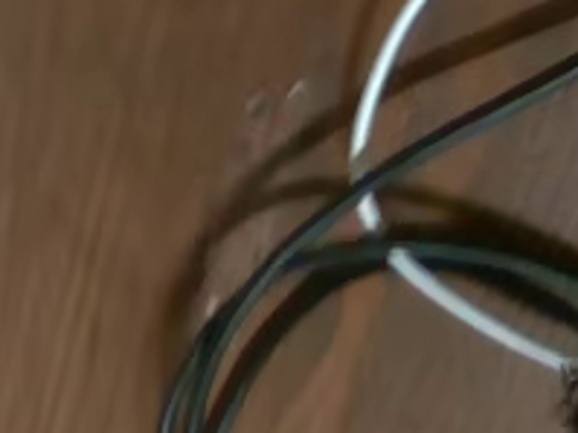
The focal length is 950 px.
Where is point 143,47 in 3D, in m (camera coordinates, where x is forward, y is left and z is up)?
(0.241, 0.038, 0.044)

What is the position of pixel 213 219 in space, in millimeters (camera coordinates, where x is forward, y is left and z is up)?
(252, 21, -1)

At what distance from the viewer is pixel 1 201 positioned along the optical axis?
0.903ft

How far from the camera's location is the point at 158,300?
0.878ft

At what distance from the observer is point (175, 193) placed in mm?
253

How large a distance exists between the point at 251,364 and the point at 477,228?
0.074m

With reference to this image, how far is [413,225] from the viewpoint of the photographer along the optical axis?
234 millimetres

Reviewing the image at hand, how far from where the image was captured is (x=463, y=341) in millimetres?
242

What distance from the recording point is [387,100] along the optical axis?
0.226 m

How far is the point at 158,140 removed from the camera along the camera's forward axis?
24.9 cm

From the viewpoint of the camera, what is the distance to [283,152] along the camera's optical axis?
239 mm

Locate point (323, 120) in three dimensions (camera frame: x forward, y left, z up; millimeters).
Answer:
(232, -7, 23)

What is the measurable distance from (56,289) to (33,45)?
75 millimetres

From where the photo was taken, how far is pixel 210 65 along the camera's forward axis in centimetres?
23.7
